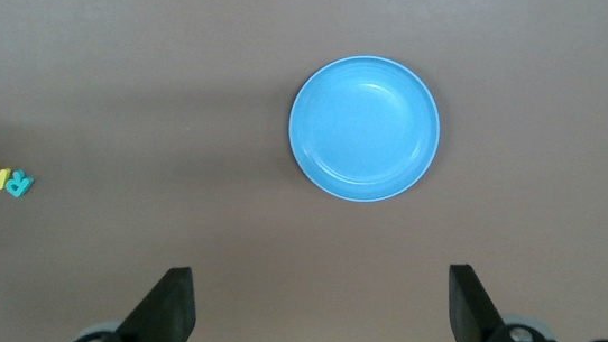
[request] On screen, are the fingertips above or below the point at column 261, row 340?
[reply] Above.
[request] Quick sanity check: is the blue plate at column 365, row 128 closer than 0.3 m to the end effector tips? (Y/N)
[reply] N.
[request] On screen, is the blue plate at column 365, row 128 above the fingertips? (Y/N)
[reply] Y.
